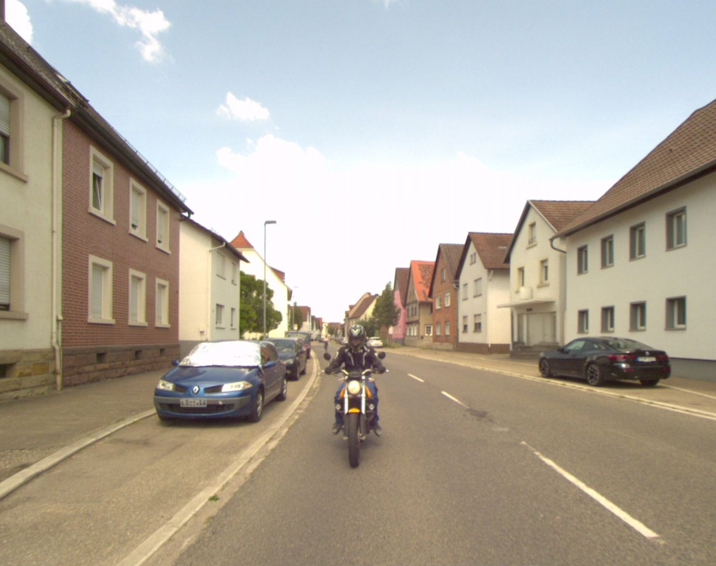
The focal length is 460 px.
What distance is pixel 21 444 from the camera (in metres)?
6.44

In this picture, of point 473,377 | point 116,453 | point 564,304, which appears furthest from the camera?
point 564,304

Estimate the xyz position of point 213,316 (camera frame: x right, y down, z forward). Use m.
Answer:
(-7.89, 1.99, 25.66)

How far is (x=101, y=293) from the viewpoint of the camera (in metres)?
13.8

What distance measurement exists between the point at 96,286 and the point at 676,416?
14819 millimetres

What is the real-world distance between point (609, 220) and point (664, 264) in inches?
149

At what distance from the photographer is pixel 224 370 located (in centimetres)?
825

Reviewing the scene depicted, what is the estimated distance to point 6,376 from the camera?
9548 mm

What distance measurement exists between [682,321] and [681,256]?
2.06 meters

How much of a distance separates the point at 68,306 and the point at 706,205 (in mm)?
17571

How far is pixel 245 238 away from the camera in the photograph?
63904 millimetres

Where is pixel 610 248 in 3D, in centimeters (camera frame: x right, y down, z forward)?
(1020, -131, 1812)

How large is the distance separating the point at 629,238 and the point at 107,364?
17.9 m

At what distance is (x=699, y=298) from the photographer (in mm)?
12902

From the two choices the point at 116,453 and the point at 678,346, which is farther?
the point at 678,346

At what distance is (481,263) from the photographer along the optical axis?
34.4m

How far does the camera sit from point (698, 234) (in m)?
13.3

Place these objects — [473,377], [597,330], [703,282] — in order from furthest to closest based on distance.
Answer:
[597,330] → [473,377] → [703,282]

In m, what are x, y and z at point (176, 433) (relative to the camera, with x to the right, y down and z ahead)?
(-3.05, 2.57, 7.61)

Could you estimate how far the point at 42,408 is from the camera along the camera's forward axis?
9.45 m

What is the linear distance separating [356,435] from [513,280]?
2412 cm

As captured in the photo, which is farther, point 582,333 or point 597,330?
point 582,333
